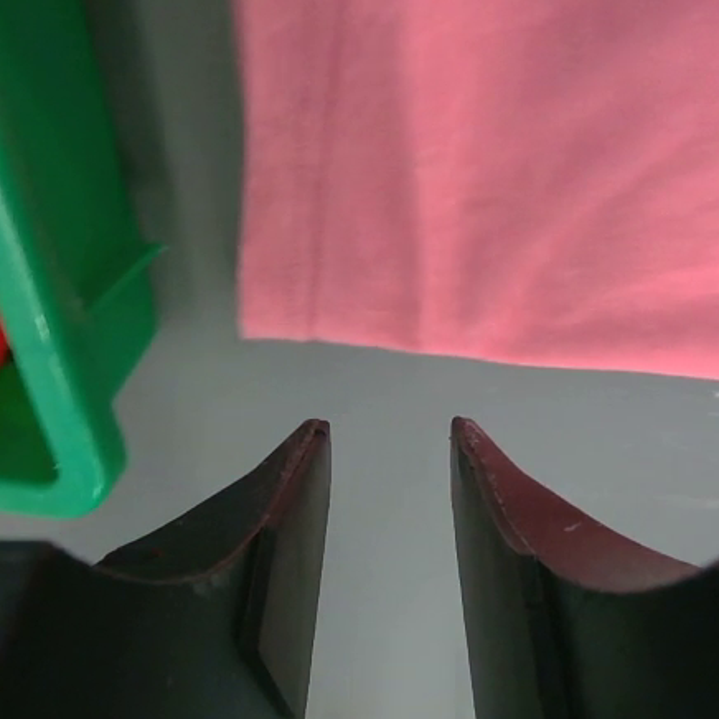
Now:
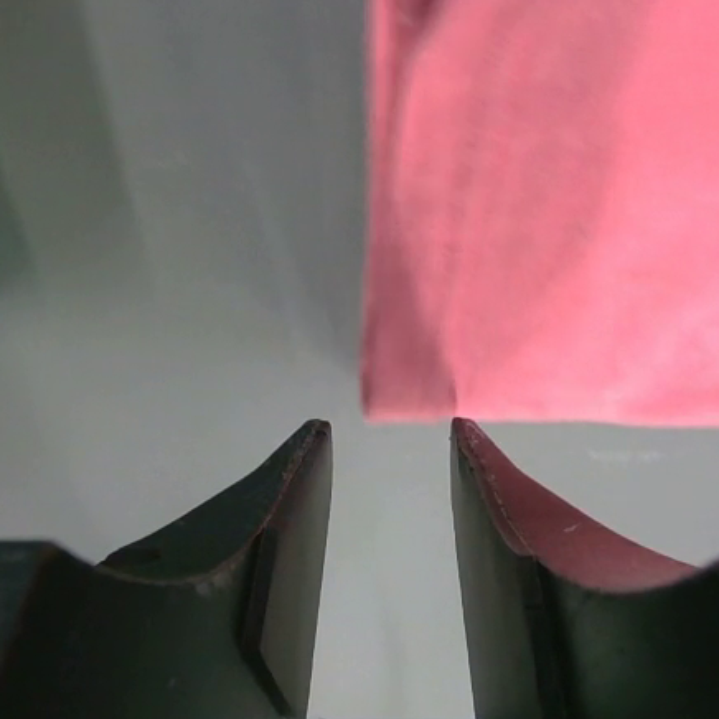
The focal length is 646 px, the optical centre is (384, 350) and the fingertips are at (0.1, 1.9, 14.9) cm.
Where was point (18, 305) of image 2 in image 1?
[182, 331]
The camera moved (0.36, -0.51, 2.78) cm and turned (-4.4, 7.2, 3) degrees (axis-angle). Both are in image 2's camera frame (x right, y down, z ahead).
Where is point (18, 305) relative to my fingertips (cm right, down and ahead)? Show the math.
Same point in image 1: (182, 331)
Lens distortion: small
With the camera's turn undone = (182, 331) rotated by (4.4, -7.2, -3) degrees = (85, 292)
Parallax in x = 85 - 18 = 67 px
Pixels from centre = 85 - 384 = -299 px
Depth = (focal length * move right - pixels from centre * move ahead) / parallax = (646 * 0.36 - (-299) * 2.78) / 67 = (232.56 - (-831.22)) / 67 = 1063.78 / 67 = 15.9 cm
Right of the camera = (x - centre x) * depth / focal length = (18 - 384) * 15.9 / 646 = -9.0 cm
Down from the camera = (y - centre y) * depth / focal length = (305 - 350) * 15.9 / 646 = -1.1 cm
From the fingertips = (right, down, depth) - fingertips = (-9.0, -1.1, 15.9) - (0.1, 1.9, 14.9) = (-9.1, -3.0, 1.0) cm
Between the fingers? no
